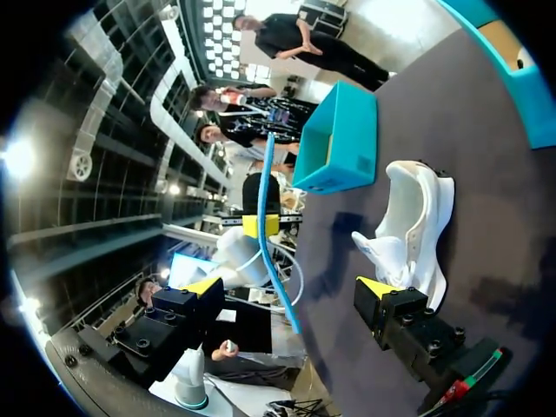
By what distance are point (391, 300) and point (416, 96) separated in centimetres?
46.4

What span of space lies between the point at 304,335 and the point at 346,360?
0.33 metres

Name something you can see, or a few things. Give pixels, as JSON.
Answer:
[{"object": "insole", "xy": [263, 208]}, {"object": "shoe", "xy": [408, 227]}]

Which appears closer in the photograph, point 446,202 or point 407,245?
point 407,245

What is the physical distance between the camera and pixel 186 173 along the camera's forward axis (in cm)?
662.0

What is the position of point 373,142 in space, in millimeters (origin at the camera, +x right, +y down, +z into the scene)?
(234, -200, 446)

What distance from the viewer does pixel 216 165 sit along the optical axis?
23.864 ft

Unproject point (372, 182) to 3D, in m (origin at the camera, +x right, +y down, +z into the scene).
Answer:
(0.217, -0.084, 0.445)

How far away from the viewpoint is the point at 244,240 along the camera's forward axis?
442 millimetres

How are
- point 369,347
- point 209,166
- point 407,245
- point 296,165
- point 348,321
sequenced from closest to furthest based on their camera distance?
1. point 407,245
2. point 369,347
3. point 348,321
4. point 296,165
5. point 209,166

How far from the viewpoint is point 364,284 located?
95 millimetres

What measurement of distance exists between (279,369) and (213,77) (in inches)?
352.27

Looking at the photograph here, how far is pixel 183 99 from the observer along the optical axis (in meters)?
4.64

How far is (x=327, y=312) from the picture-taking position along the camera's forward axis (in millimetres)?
533

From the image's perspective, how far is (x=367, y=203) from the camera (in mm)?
461

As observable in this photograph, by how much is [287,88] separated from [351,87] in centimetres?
695.9

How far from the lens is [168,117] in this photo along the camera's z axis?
4.08m
